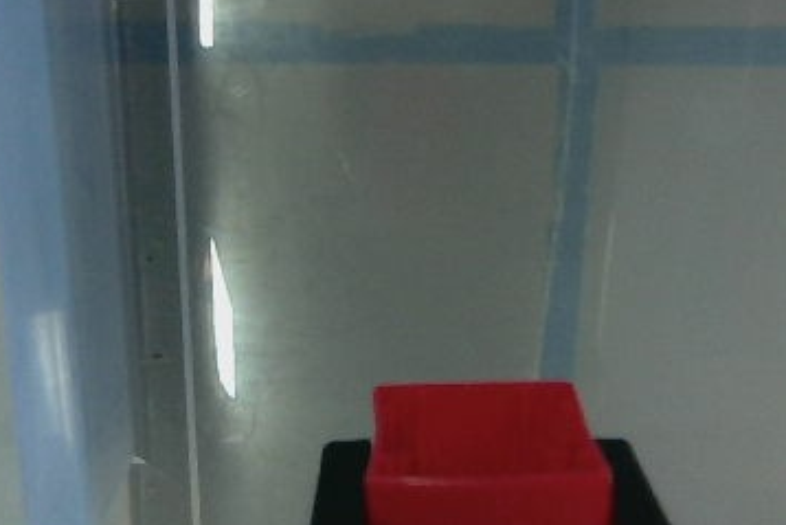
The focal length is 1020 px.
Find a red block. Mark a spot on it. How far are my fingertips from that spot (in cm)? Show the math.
Where the fingertips would meet: at (475, 501), depth ≈ 16.0 cm
Red block: at (490, 473), depth ≈ 13.0 cm
Ahead = object depth - fingertip depth = 13.0 - 16.0 = -3.0 cm
Right of the fingertips ≈ 0.0 cm
Down from the fingertips ≈ -1.5 cm
Straight-line distance = √(ahead² + right² + down²) = √((-3.0)² + 0.0² + (-1.5)²) = 3.4 cm
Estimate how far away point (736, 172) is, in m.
0.274
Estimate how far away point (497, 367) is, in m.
0.285
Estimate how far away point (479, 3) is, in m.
0.257
